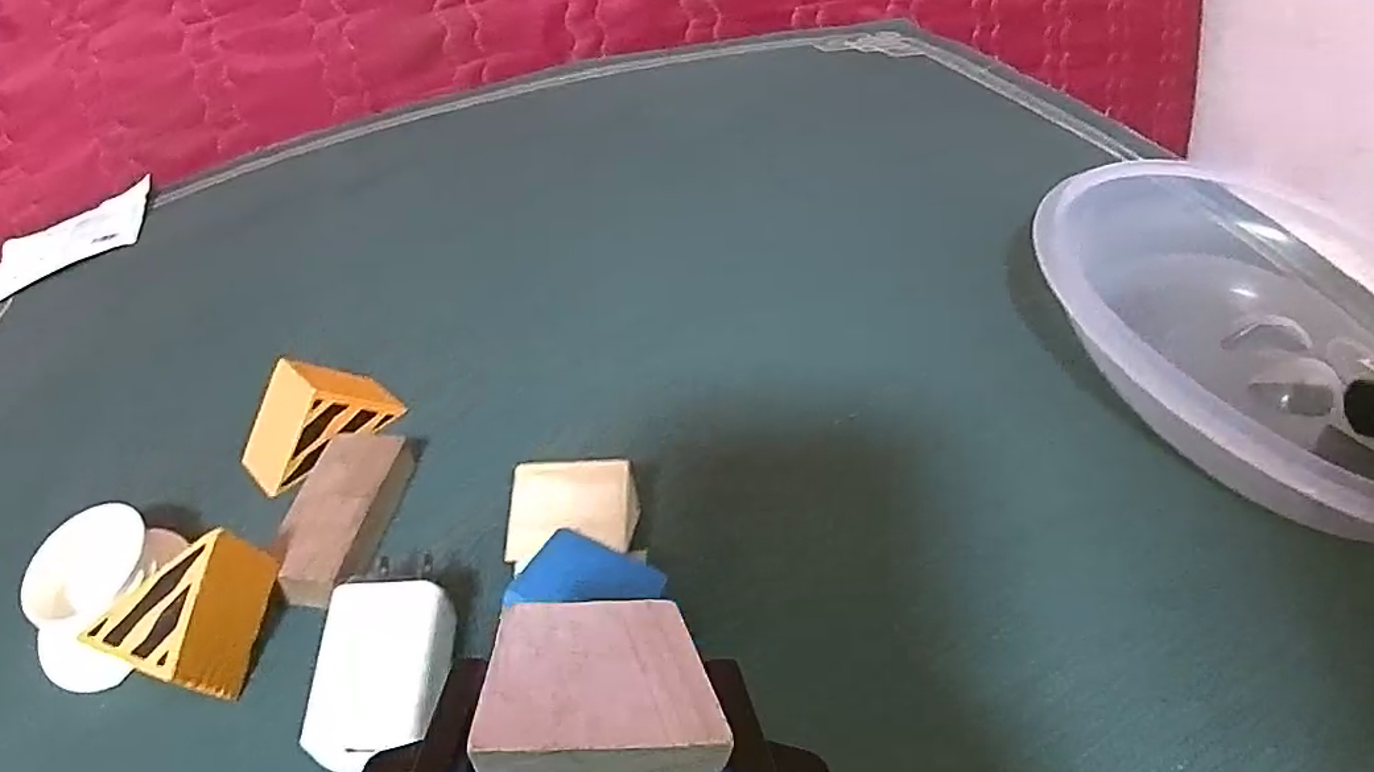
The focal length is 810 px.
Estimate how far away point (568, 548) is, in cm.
18.8
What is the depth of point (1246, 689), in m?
0.15
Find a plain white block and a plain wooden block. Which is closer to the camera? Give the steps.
Plain white block: pixel (387, 640), depth: about 18.1 cm
Plain wooden block: pixel (599, 725), depth: about 9.3 cm
Compare the depths: 9.3 < 18.1
Answer: plain wooden block
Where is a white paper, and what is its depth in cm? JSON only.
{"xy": [108, 223], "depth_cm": 49.3}
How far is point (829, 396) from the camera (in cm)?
25.4
